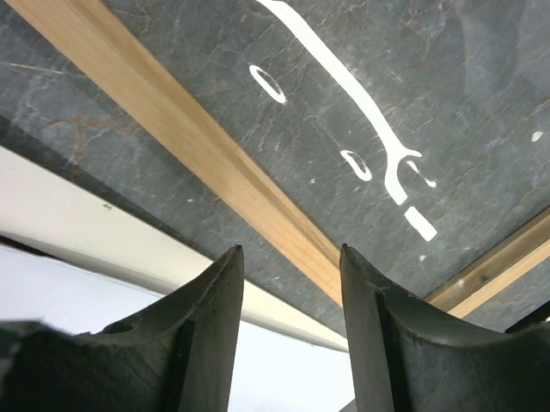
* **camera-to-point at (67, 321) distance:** 192 mm
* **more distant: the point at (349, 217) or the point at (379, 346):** The point at (349, 217)
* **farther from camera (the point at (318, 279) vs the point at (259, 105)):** The point at (318, 279)
